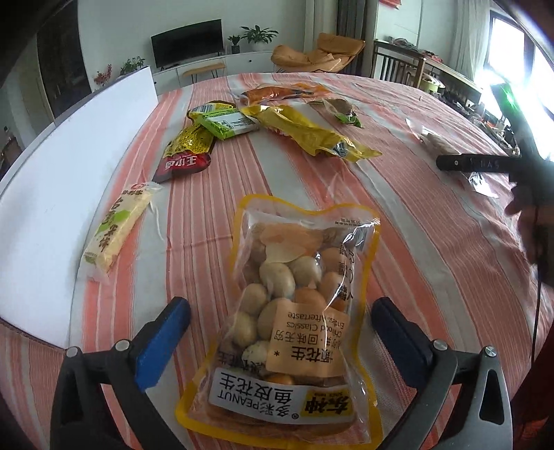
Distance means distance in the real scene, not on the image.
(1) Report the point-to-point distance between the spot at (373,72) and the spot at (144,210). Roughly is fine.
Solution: About 2.70 m apart.
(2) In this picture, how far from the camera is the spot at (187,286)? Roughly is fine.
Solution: It's roughly 0.12 m from the lens.
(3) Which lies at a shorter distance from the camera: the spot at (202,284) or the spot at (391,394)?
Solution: The closer one is the spot at (391,394).
